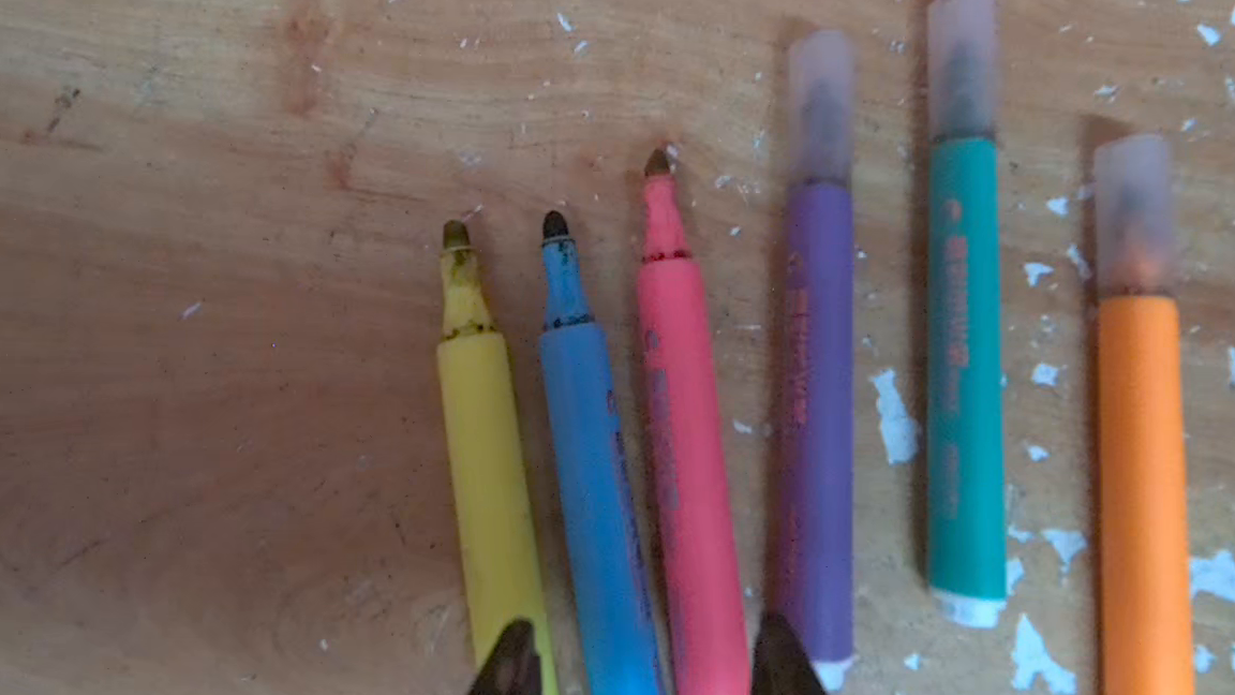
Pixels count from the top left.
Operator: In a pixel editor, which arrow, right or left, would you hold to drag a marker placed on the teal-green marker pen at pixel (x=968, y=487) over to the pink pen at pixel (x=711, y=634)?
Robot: left
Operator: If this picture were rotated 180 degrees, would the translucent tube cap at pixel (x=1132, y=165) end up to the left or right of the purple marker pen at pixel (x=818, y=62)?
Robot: left
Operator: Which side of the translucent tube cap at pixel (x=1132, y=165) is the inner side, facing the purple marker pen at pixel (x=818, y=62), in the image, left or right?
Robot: left
